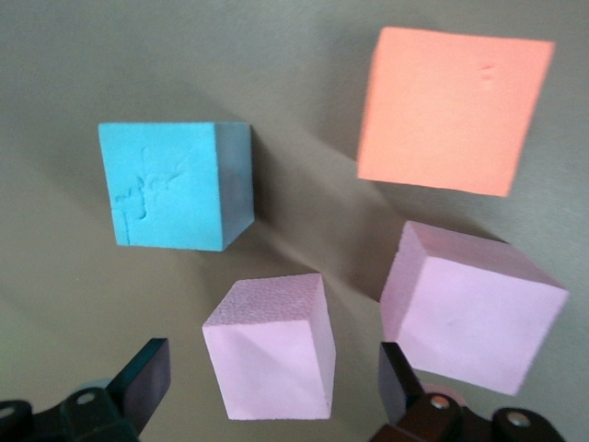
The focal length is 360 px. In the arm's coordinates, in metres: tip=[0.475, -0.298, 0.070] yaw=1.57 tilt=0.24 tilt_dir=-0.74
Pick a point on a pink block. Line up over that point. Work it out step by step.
Pink block: at (269, 338)
Going straight down, the gripper lands at: (283, 337)
Offset right in the image ≈ -0.008 m
Offset up in the image ≈ -0.002 m
Image right, in the arm's axes = (cos(yaw), sin(yaw)) = (cos(1.57), sin(1.57)) = (0.001, 1.000)
Image up, in the arm's axes = (-sin(yaw), cos(yaw)) = (-1.000, 0.001)
Move = offset right · image right + offset up · image up = -0.008 · (0.001, 1.000) + (-0.002) · (-1.000, 0.001) = (0.002, -0.008) m
Goal = tip + move = (0.475, -0.298) + (0.002, -0.008) = (0.477, -0.306) m
Distance to move = √(0.002² + (-0.008)²) = 0.008 m
Already lined up (within 0.02 m)? 0.008 < 0.02, so yes
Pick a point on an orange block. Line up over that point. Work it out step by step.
Orange block: at (451, 98)
Going straight down, the gripper lands at: (283, 337)
Offset right in the image ≈ 0.072 m
Offset up in the image ≈ 0.112 m
Image right, in the arm's axes = (cos(yaw), sin(yaw)) = (cos(1.57), sin(1.57)) = (0.001, 1.000)
Image up, in the arm's axes = (-sin(yaw), cos(yaw)) = (-1.000, 0.001)
Move = offset right · image right + offset up · image up = 0.072 · (0.001, 1.000) + 0.112 · (-1.000, 0.001) = (-0.112, 0.072) m
Goal = tip + move = (0.475, -0.298) + (-0.112, 0.072) = (0.363, -0.226) m
Distance to move = √((-0.112)² + 0.072²) = 0.133 m
Already lined up (within 0.02 m)? 0.133 ≥ 0.02, so no
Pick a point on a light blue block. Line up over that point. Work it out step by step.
Light blue block: at (179, 177)
Going straight down, the gripper lands at: (283, 337)
Offset right in the image ≈ -0.048 m
Offset up in the image ≈ 0.081 m
Image right, in the arm's axes = (cos(yaw), sin(yaw)) = (cos(1.57), sin(1.57)) = (0.001, 1.000)
Image up, in the arm's axes = (-sin(yaw), cos(yaw)) = (-1.000, 0.001)
Move = offset right · image right + offset up · image up = -0.048 · (0.001, 1.000) + 0.081 · (-1.000, 0.001) = (-0.081, -0.048) m
Goal = tip + move = (0.475, -0.298) + (-0.081, -0.048) = (0.394, -0.346) m
Distance to move = √((-0.081)² + (-0.048)²) = 0.094 m
Already lined up (within 0.02 m)? 0.094 ≥ 0.02, so no
